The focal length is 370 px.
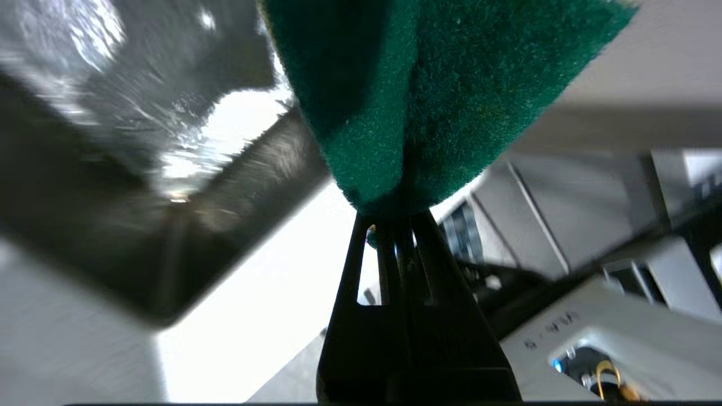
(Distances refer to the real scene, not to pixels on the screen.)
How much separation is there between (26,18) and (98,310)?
29.6cm

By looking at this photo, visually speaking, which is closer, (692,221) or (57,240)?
(57,240)

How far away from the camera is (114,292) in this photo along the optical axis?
0.269 metres

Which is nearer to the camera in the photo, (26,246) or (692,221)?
(26,246)

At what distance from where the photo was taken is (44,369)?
259 millimetres

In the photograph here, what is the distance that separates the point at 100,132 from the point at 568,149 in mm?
647

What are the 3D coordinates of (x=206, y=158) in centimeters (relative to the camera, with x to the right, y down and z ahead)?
(-18.7, -6.2, 44.9)

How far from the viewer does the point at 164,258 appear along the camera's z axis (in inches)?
13.81

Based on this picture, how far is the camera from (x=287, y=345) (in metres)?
0.321

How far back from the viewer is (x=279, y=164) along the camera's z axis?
1.539ft

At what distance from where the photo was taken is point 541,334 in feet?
1.178

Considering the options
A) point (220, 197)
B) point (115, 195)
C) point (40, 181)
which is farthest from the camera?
point (220, 197)

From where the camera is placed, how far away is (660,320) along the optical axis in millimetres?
303

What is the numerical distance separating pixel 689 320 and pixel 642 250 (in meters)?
0.119

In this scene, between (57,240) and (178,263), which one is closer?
(57,240)

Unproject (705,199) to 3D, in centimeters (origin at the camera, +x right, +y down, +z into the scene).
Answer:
(40.1, -1.1, 42.1)

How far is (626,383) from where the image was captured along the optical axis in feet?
1.121

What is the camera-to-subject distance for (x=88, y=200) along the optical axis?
12.77 inches

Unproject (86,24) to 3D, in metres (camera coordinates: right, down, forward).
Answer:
(-0.273, -0.184, 0.364)

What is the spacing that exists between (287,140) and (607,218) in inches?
21.94

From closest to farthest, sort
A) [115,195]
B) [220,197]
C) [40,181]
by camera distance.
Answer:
[40,181]
[115,195]
[220,197]

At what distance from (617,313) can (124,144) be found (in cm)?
53.3

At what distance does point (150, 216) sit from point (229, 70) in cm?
18.8
